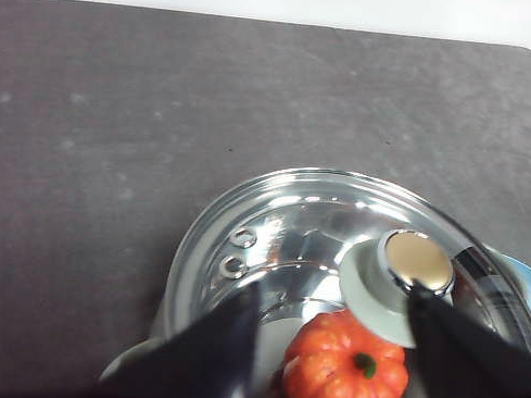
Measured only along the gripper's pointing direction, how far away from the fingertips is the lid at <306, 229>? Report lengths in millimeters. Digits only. 216
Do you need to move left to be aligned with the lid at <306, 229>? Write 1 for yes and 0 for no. 1
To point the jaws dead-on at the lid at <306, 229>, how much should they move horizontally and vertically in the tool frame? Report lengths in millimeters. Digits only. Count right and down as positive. [-21, 78]
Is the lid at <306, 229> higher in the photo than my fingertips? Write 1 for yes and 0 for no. 1
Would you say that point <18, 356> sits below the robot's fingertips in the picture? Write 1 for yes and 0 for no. 1
